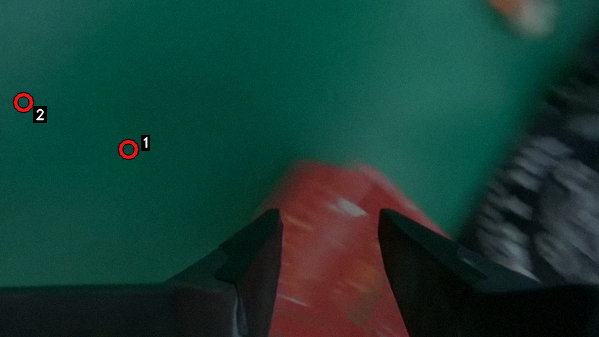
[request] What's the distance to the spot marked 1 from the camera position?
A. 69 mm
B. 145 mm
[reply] B
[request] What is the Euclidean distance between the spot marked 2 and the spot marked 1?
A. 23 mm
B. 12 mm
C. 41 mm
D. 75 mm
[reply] C
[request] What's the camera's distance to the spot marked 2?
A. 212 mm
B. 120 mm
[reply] B
